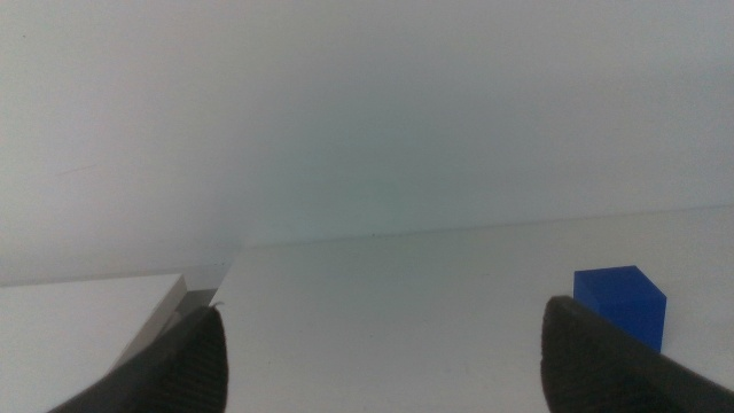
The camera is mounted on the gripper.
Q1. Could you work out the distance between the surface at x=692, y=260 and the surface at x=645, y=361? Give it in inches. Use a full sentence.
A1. Going straight from the surface at x=692, y=260 to the surface at x=645, y=361 covers 20.2 inches.

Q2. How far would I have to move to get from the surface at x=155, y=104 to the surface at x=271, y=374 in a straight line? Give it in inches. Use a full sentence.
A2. The 3D distance between the surface at x=155, y=104 and the surface at x=271, y=374 comes to 13.7 inches.

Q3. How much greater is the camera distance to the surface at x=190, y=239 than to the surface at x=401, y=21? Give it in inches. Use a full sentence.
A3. Subtracting the depth of the surface at x=401, y=21 from that of the surface at x=190, y=239 gives 4.4 inches.

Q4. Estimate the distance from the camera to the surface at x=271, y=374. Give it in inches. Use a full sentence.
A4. Along the camera's viewing axis, the surface at x=271, y=374 is 16.8 inches out.

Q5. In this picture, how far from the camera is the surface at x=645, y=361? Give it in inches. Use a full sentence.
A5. Looking through the camera, the surface at x=645, y=361 is about 3.4 inches away.

